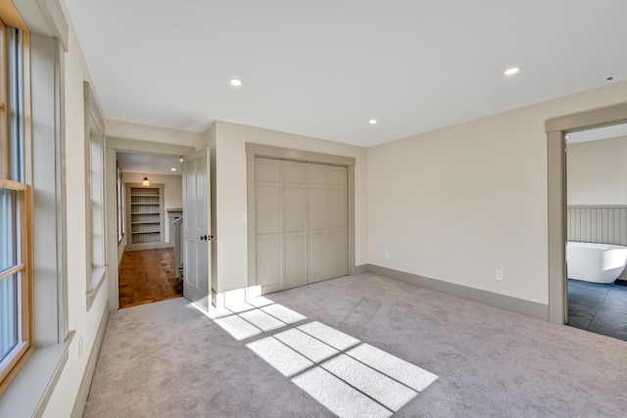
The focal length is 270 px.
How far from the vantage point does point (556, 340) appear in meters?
2.56

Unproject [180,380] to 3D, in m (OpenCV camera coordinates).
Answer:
(-0.99, 1.28, 2.03)

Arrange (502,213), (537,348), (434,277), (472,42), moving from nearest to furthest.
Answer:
(472,42)
(537,348)
(502,213)
(434,277)

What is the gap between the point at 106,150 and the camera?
3.27 meters

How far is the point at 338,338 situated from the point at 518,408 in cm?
140

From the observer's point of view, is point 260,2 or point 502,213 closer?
point 260,2

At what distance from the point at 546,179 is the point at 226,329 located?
382 centimetres

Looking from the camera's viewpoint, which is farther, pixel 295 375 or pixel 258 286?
pixel 258 286

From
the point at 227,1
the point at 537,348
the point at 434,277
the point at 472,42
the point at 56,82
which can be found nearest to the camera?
the point at 56,82

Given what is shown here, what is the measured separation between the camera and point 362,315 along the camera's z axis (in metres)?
3.15

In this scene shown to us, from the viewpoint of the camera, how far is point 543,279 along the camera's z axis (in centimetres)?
301

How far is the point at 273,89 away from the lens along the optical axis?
2.63m

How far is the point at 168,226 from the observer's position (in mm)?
8945

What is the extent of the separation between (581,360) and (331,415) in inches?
85.0

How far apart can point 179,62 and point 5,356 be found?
6.71 ft

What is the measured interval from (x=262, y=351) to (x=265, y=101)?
248 cm

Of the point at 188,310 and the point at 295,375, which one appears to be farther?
the point at 188,310

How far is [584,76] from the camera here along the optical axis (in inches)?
95.7

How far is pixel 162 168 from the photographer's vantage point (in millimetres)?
7777

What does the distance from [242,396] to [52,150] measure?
1817mm

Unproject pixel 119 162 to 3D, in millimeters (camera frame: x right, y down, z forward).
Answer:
(-4530, -1073, 6305)

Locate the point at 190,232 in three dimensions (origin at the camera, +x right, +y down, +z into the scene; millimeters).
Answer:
(-1705, 326, 3752)

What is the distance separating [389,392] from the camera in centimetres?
187
